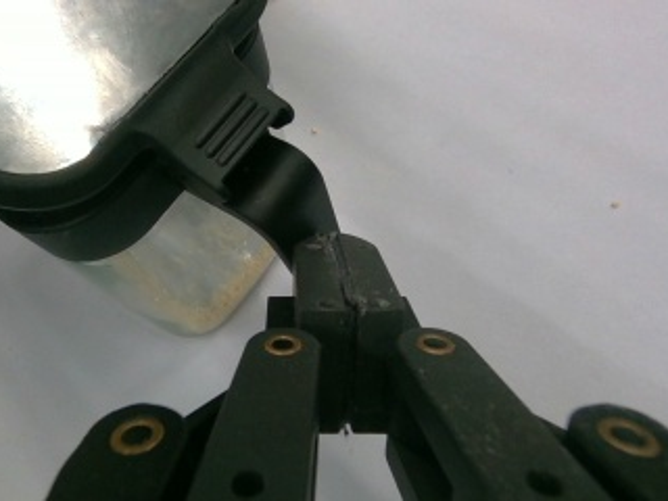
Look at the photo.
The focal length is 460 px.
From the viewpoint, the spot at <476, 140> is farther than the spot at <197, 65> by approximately 3.3 inches.
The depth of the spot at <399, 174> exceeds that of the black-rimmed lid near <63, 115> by 3.5 inches.
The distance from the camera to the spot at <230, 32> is 3.8 inches.
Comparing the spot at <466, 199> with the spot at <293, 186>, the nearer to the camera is the spot at <293, 186>.
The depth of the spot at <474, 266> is 6.1 inches.
